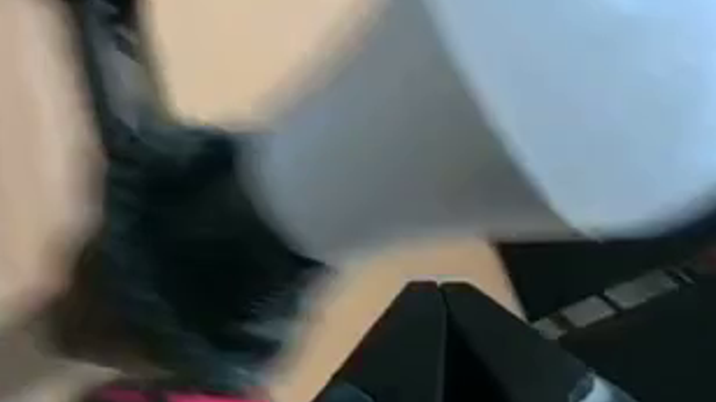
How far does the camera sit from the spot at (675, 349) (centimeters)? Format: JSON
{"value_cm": 115}

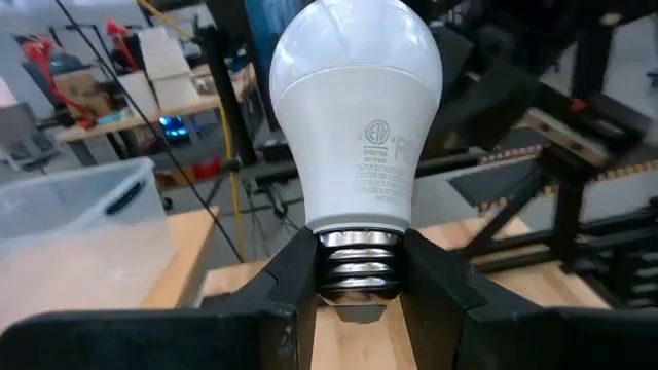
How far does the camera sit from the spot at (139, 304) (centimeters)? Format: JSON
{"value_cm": 75}

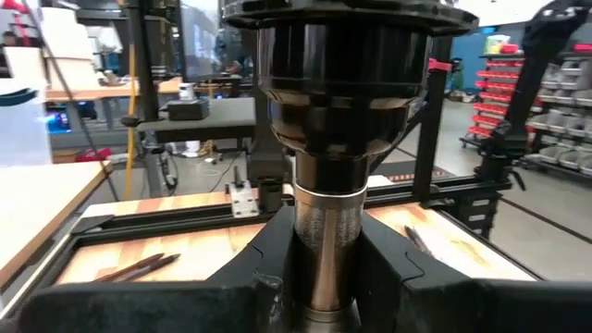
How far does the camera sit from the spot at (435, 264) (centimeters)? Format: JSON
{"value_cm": 6}

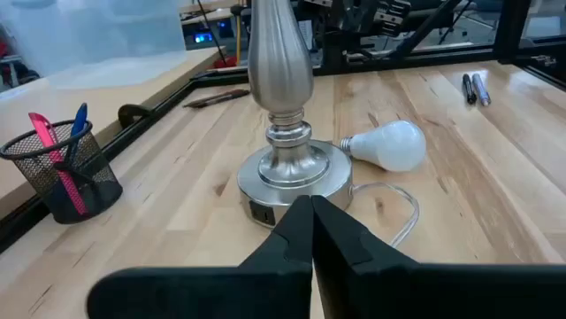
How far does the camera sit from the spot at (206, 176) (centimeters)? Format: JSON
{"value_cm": 39}

